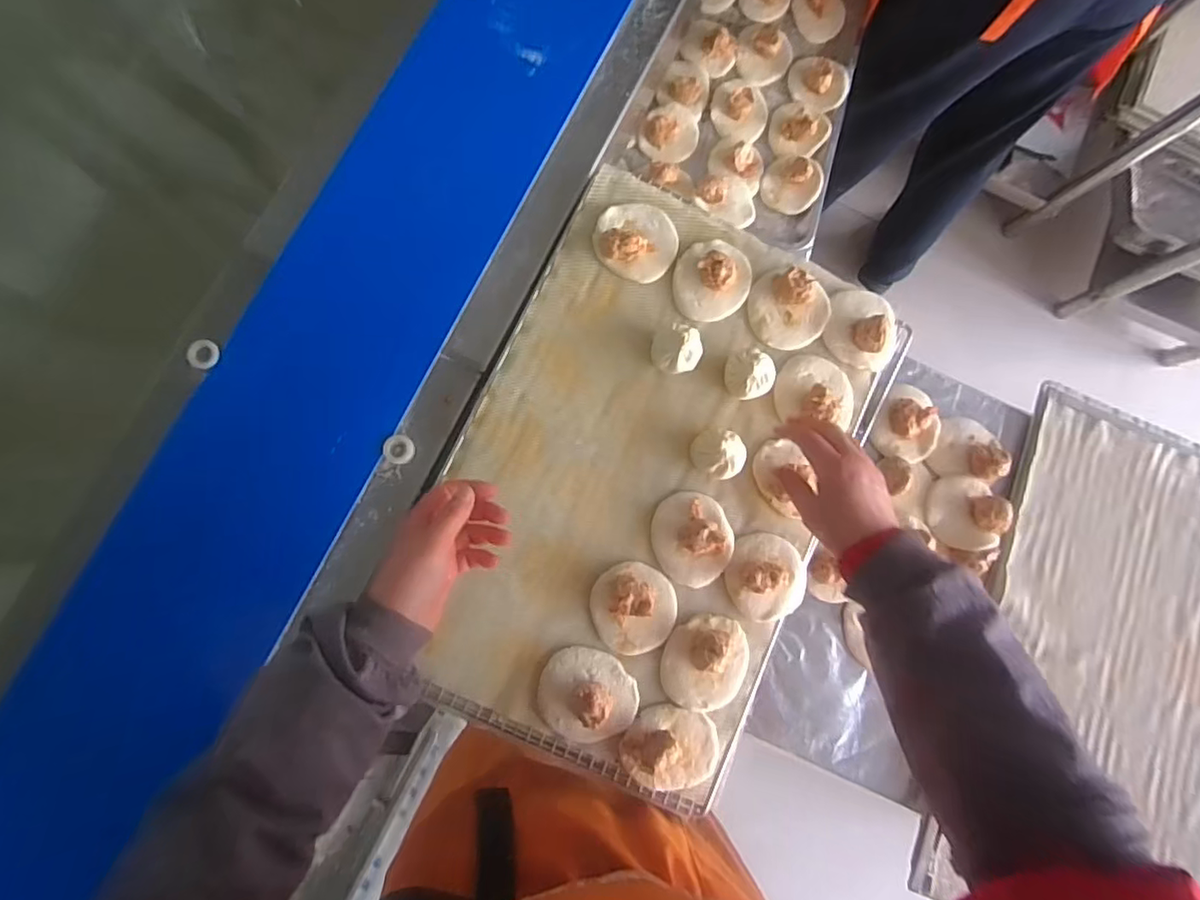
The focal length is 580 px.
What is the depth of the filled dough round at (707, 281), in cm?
64.9
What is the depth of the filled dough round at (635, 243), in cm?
64.5
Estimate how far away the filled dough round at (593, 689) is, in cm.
57.7
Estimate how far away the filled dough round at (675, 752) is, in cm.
57.8
